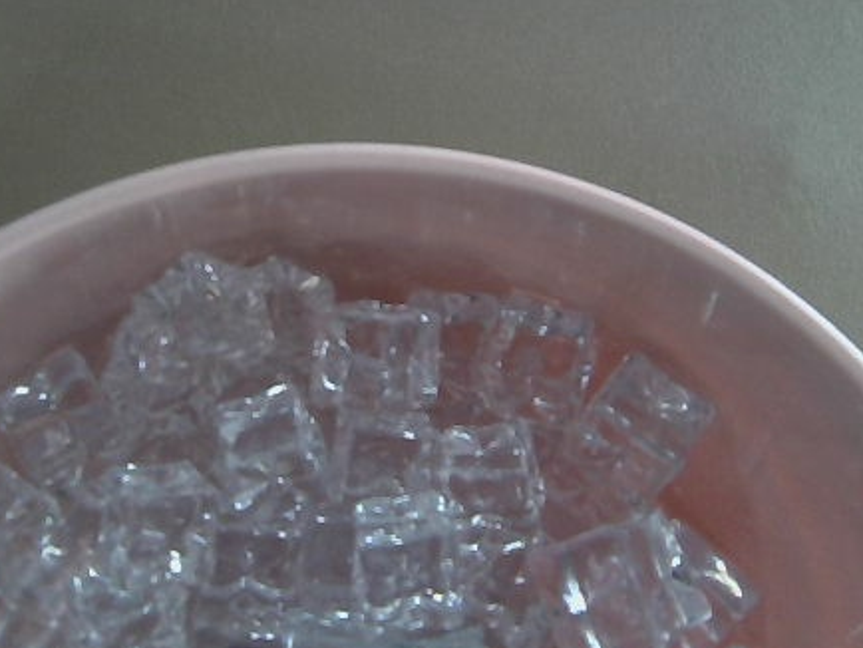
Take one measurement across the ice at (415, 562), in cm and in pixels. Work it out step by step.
Actual span ≈ 2.0 cm
Opposite edges: (357, 565), (458, 560)
Apparent span = √((458 - 357)² + (565 - 560)²) = 101 px
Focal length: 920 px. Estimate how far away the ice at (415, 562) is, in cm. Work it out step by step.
Depth = focal length · actual span / apparent span = 920 · 2.0 / 101 = 18.2 cm
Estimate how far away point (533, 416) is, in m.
0.18
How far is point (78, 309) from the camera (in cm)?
15.8
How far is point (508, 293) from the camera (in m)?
0.17
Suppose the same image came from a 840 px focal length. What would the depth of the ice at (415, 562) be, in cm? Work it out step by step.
Depth = focal length · actual span / apparent span = 840 · 2.0 / 101 = 16.6 cm
